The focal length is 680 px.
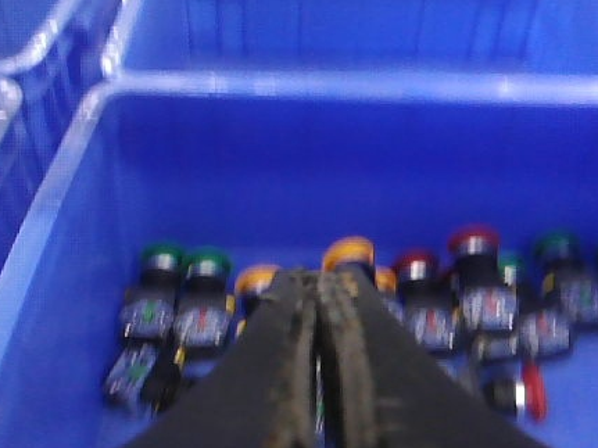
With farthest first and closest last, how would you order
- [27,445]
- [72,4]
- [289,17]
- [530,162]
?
[289,17], [72,4], [530,162], [27,445]

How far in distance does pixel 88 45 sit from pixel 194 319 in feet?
0.806

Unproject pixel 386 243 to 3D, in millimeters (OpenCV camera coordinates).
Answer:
(69, 15, 542)

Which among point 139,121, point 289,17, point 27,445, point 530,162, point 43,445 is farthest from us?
point 289,17

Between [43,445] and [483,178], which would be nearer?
[43,445]

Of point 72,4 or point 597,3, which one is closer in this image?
point 72,4

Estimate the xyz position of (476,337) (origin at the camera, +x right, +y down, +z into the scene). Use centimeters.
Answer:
(12.0, 7.7, 47.0)

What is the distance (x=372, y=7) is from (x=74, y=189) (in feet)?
1.547

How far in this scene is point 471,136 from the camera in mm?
471

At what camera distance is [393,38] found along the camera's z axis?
2.513ft

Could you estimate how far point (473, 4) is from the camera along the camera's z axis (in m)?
0.740

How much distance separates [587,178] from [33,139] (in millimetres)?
400

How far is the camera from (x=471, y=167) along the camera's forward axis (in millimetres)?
490

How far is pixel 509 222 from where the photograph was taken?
53.0 cm

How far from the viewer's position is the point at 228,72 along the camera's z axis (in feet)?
2.447

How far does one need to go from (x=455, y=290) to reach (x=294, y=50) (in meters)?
0.392

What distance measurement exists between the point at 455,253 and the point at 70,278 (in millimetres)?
267

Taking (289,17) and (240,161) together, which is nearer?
(240,161)

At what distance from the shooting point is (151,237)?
521mm

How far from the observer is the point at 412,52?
2.548 feet

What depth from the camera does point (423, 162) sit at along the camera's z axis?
0.486 meters

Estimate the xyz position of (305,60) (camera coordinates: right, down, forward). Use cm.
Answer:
(0.8, -19.0, 77.8)
